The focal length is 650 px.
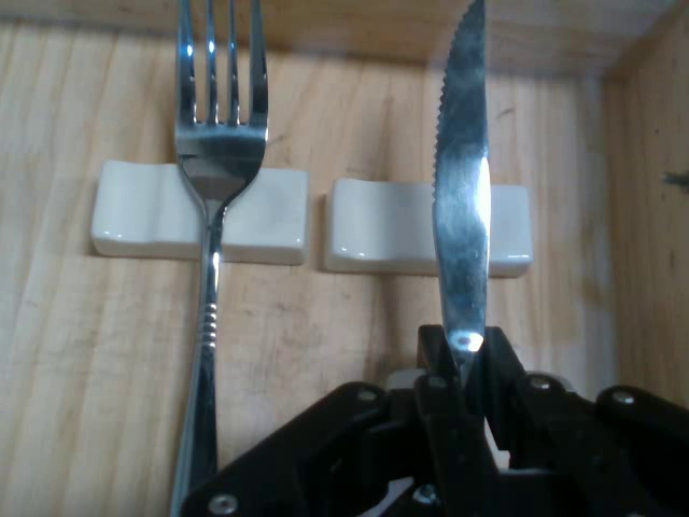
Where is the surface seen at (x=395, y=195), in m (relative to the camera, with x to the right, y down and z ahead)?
(0.018, -0.023, 0.237)

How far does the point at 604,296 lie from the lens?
0.246m

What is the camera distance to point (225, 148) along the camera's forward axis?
23.0 cm

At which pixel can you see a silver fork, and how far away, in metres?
(215, 162), 0.228 metres

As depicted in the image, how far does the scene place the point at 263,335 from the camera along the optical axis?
232 mm

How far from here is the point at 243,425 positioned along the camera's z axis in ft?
0.725

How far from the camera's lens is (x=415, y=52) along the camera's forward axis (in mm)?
270

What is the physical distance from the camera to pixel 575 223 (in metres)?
0.256

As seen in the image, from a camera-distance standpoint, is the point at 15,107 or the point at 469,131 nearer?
the point at 469,131

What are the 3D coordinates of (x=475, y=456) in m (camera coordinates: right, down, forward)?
(0.021, 0.033, 0.107)

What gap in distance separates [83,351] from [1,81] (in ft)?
0.380

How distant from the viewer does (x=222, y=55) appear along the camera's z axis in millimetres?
253

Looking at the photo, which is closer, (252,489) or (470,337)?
(252,489)

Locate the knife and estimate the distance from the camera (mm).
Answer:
(462, 205), 176 mm

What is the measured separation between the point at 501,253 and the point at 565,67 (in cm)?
9.5

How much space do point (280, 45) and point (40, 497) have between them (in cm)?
18.9

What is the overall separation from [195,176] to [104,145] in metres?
0.049

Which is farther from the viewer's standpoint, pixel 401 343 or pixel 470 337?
pixel 401 343

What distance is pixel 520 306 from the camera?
0.243m
